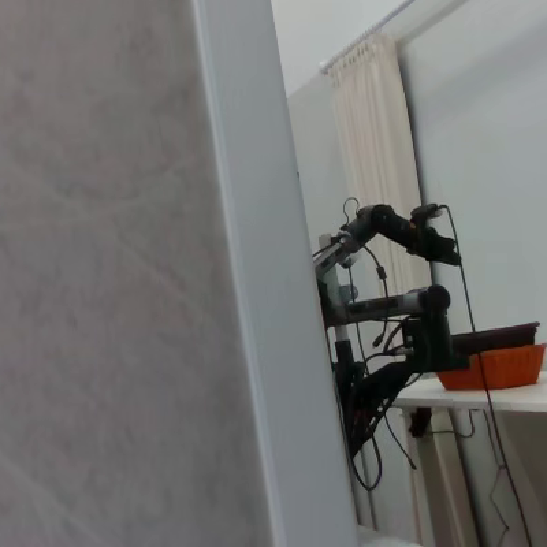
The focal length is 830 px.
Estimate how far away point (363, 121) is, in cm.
309.9
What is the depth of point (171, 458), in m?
0.544
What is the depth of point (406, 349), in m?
1.806
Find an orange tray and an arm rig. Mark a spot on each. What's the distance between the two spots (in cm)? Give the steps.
Orange tray: pixel (510, 368), depth ≈ 215.6 cm
Arm rig: pixel (368, 395), depth ≈ 184.1 cm
Gap across the image ≈ 44.1 cm
Depth gap = 215.6 - 184.1 = 31.5 cm
Straight-line distance = √(gap across the image² + depth gap²) = √(44.1² + 31.5²) = 54.2 cm
